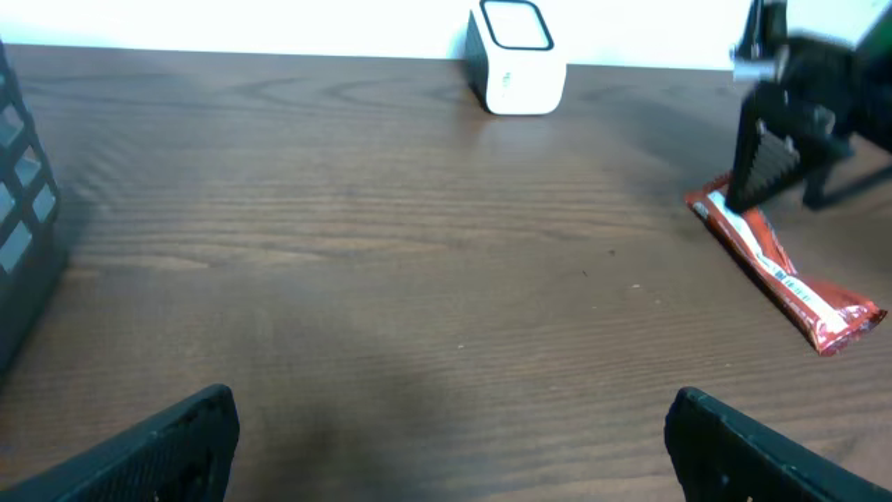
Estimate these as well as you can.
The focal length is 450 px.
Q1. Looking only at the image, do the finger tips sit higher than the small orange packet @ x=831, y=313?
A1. no

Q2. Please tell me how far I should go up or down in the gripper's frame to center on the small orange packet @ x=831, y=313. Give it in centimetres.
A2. 10.1 down

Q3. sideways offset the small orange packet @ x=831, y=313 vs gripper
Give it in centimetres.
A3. 26.5 right

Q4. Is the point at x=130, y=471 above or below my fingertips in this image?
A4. below

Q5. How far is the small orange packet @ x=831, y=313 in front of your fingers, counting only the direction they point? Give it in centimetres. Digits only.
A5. 19.0

